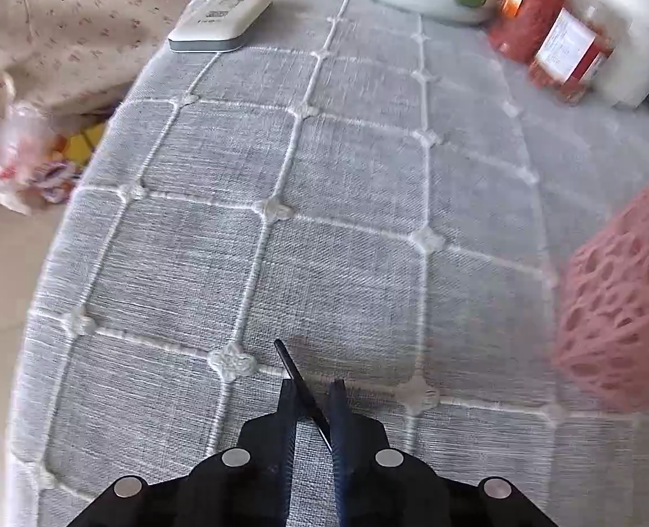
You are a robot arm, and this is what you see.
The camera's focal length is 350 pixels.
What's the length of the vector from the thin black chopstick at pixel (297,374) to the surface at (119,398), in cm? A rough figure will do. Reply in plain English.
Straight-line distance, the thin black chopstick at pixel (297,374) to the surface at (119,398): 7 cm.
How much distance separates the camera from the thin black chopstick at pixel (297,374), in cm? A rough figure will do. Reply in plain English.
The thin black chopstick at pixel (297,374) is at a depth of 12 cm.
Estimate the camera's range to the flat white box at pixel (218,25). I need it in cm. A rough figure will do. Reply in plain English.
The estimated depth of the flat white box at pixel (218,25) from the camera is 20 cm.
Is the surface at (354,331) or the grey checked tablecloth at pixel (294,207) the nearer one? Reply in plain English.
Of the surface at (354,331) and the grey checked tablecloth at pixel (294,207), the camera is closer to the surface at (354,331).
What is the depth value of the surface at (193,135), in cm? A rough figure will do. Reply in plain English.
The z-distance from the camera to the surface at (193,135) is 17 cm.
